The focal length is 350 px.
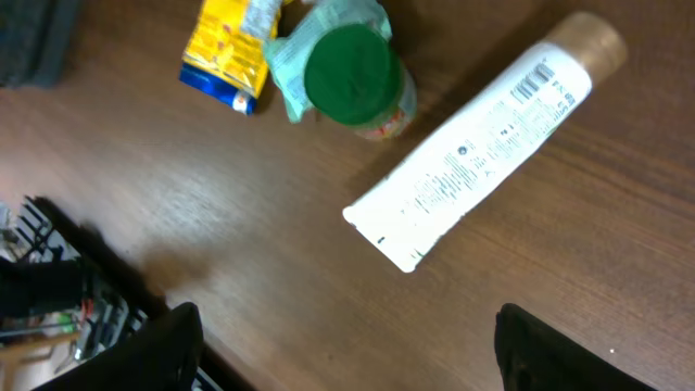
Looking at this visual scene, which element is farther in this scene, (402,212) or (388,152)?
(388,152)

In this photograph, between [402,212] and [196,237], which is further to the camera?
[196,237]

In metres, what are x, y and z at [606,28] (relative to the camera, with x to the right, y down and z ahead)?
(0.163, -0.103, 0.217)

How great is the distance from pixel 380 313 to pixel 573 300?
0.484 feet

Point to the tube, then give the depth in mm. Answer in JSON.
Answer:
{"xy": [483, 153], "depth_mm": 248}

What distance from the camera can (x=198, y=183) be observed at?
0.411 meters

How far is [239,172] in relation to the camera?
15.21 inches

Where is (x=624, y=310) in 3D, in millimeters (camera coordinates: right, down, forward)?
(190, 79, 237)

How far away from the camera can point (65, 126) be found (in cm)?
53.6

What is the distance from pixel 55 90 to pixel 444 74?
60.3cm

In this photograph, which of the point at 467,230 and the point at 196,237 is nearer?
the point at 467,230

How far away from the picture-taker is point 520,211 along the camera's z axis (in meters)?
0.268

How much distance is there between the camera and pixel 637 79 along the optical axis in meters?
0.243

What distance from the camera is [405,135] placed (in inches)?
12.23

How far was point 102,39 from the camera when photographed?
0.510 m

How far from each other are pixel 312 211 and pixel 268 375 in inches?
6.76

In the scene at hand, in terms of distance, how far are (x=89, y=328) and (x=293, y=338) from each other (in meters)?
0.278

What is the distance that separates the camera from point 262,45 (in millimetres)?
341
